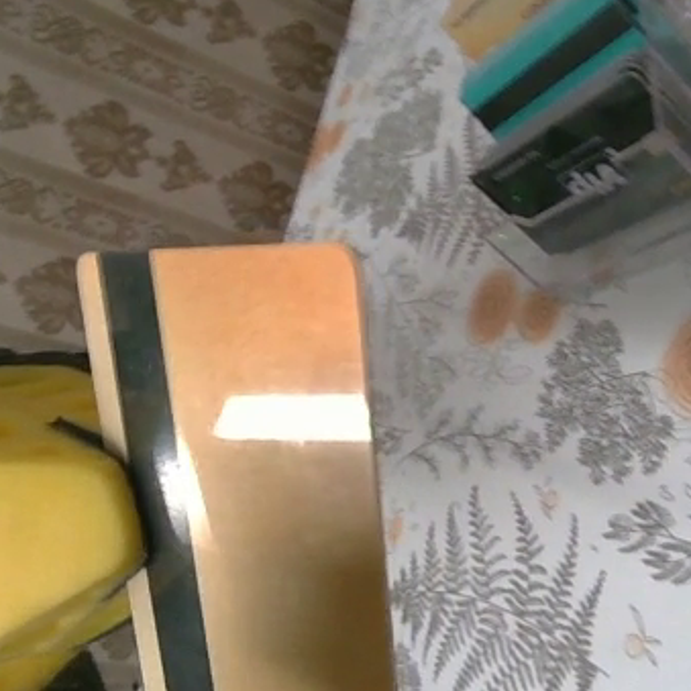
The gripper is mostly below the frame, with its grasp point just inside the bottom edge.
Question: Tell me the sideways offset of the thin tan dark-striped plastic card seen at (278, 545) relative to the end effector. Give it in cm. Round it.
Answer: 2cm to the left.

